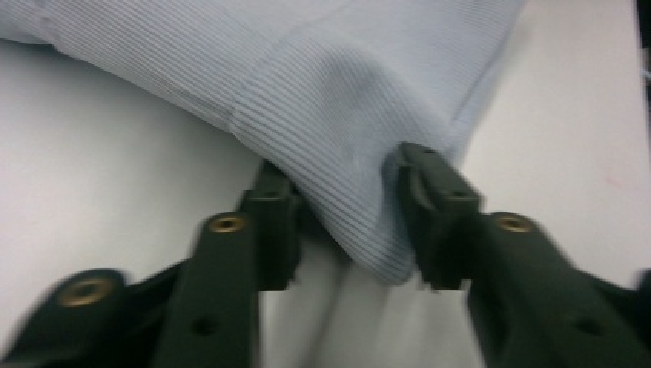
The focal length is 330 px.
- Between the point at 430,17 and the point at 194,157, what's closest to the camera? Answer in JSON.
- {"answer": "point at 194,157"}
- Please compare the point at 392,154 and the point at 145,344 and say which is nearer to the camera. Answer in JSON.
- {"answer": "point at 145,344"}
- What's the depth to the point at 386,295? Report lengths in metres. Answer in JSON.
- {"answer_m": 0.099}
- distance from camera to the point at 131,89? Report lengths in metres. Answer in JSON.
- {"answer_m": 0.114}
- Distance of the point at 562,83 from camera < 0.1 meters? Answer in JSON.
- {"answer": false}
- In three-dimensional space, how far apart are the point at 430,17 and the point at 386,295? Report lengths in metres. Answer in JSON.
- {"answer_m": 0.127}
